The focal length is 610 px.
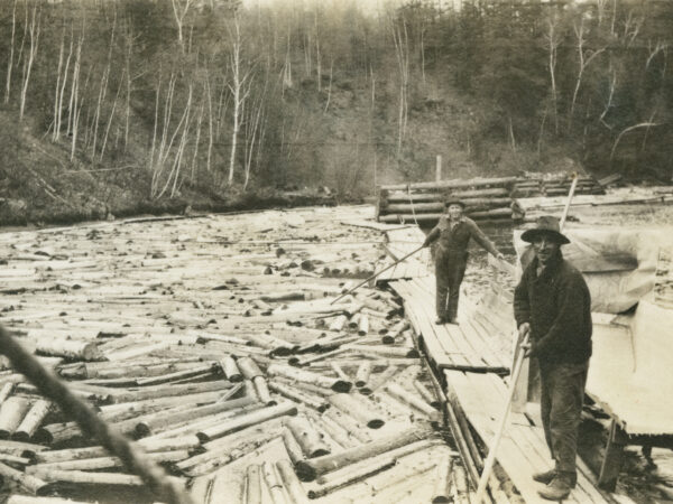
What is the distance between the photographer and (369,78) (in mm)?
54156

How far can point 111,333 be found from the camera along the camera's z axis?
9289 millimetres

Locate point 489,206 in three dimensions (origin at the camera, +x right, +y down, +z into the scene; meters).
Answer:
(6.76, -2.01, 26.73)

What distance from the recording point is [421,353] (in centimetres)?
894

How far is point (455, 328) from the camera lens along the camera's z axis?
9016mm

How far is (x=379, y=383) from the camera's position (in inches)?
307

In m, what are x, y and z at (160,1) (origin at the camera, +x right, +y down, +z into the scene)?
(-13.26, -18.94, 45.72)

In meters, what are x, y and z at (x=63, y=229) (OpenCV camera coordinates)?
(-9.95, -0.84, 22.05)

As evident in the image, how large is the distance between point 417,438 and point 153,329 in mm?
5088

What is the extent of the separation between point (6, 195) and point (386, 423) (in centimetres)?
2329

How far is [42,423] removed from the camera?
633 cm

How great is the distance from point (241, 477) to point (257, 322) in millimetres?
5033

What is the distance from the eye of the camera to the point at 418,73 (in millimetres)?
56719

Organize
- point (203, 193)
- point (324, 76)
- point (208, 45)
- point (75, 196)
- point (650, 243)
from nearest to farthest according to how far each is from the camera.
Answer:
point (650, 243) → point (75, 196) → point (203, 193) → point (208, 45) → point (324, 76)

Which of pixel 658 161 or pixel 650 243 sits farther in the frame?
pixel 658 161

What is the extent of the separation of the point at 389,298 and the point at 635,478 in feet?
24.2

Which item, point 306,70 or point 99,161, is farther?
point 306,70

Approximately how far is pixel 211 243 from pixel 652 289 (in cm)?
1487

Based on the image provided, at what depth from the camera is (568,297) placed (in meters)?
4.53

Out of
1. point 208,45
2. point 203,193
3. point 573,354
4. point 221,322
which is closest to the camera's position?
point 573,354

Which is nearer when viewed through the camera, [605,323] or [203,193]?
[605,323]

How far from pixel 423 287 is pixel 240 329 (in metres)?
4.14

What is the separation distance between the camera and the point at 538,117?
5462 cm
